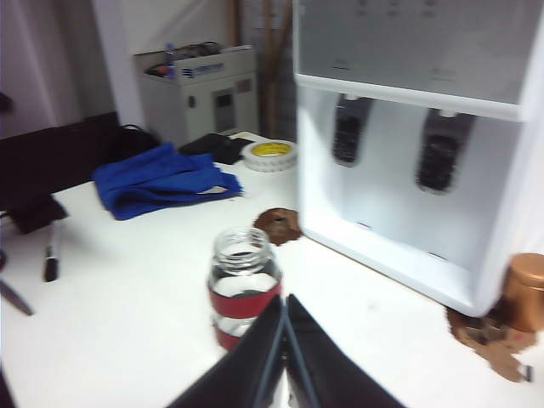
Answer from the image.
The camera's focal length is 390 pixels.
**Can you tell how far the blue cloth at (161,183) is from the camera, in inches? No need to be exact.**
24

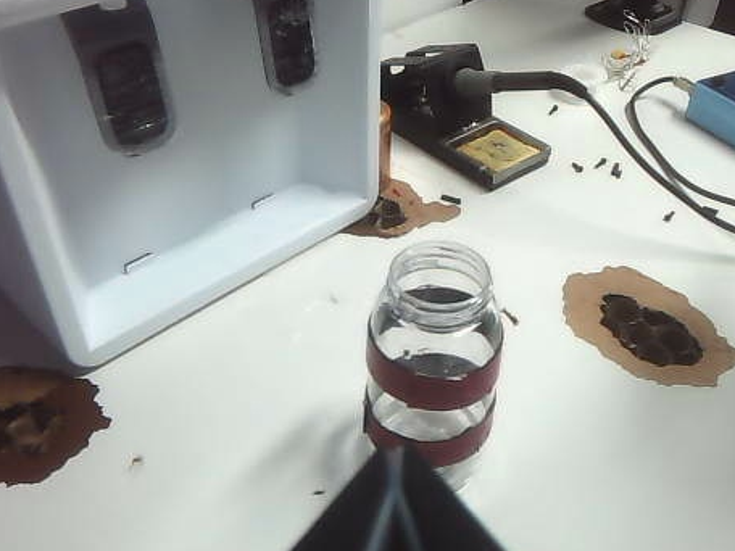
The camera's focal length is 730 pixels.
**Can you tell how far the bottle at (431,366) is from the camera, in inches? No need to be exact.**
12

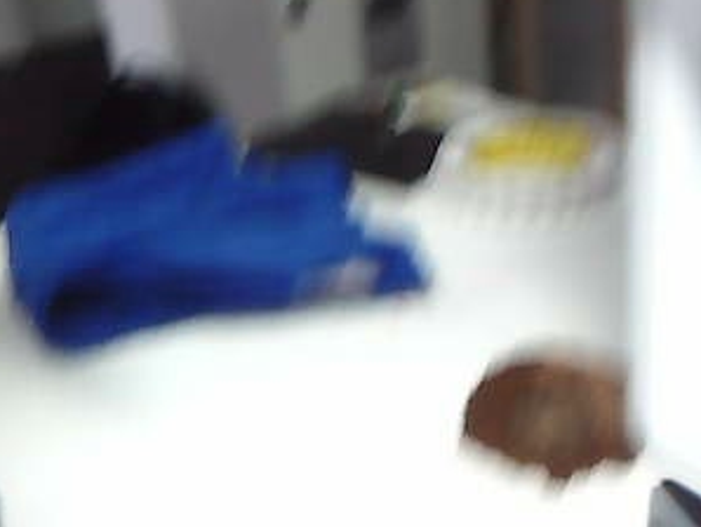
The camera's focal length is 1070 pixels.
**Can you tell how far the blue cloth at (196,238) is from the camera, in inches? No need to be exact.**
22

